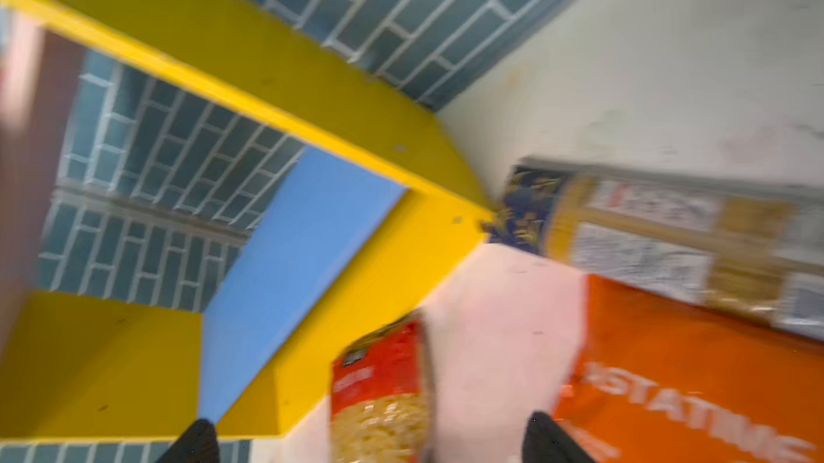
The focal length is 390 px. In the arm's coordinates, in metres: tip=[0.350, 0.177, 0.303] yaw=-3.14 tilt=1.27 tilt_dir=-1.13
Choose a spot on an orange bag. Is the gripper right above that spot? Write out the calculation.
Orange bag: pixel (723, 414)
Where the gripper would land: (710, 459)
Offset right in the picture: about 0.014 m
Offset up in the picture: about 0.019 m
Picture right, in the arm's axes = (cos(yaw), sin(yaw)) = (cos(-3.14), sin(-3.14)) = (-1.000, -0.002)
Picture up, in the arm's axes = (-sin(yaw), cos(yaw)) = (0.002, -1.000)
Move = offset right * picture right + offset up * picture up = 0.014 * (-1.000, -0.002) + 0.019 * (0.002, -1.000) = (-0.014, -0.019) m
Target = tip + move = (0.350, 0.177) + (-0.014, -0.019) = (0.336, 0.158) m
Length of the move = sqrt((-0.014)^2 + (-0.019)^2) = 0.024 m
Lined up (within 0.02 m)? 0.024 >= 0.02, so no
